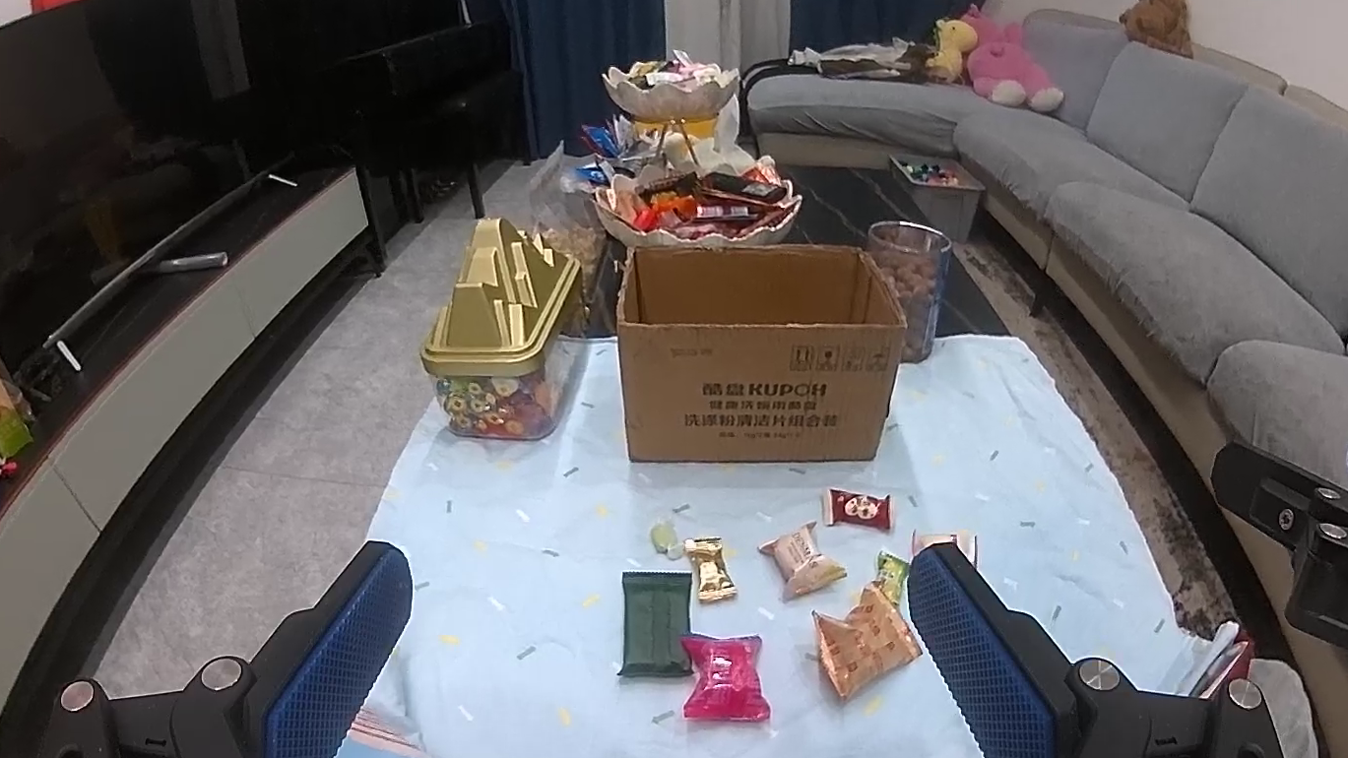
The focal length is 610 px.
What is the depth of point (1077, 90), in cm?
179.3
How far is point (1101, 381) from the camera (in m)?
1.223
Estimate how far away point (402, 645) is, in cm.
40.1
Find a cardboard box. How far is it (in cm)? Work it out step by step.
Pixel: (756, 351)
Opposite edges: (620, 355), (901, 352)
Apparent size = √((901 − 620)² + (355 − 352)²) = 281 px
Real size ≈ 22.9 cm
Depth = focal length × real size ÷ apparent size = 610 × 22.9 ÷ 281 = 49.7 cm
